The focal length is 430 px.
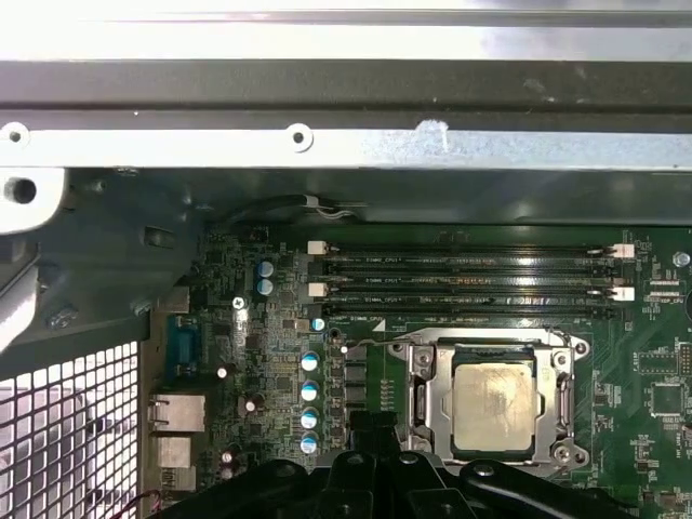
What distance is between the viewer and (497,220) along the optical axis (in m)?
0.209

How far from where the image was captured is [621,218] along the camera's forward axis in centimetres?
20.2

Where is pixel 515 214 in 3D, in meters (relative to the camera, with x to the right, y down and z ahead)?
(0.080, -0.023, 0.199)

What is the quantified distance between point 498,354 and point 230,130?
0.607 feet

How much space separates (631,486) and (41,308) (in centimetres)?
26.9

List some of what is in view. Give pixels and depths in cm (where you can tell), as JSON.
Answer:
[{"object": "cpu cover", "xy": [428, 403], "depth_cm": 21.3}, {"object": "case wall", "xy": [325, 97], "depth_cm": 7.3}, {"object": "thin wire lever", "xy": [372, 343]}]

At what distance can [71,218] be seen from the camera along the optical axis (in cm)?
9.8

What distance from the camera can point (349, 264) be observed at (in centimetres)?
21.9

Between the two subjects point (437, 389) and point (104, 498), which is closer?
point (104, 498)

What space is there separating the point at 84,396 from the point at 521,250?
202 millimetres

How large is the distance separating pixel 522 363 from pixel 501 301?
3.3 cm

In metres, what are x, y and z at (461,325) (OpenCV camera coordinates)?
(0.060, 0.032, 0.219)

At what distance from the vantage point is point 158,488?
0.661 feet

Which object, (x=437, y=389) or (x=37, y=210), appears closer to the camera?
(x=37, y=210)

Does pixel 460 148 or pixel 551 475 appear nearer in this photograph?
pixel 460 148

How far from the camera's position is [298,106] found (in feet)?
0.240

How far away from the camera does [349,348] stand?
215 millimetres

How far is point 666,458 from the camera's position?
217mm
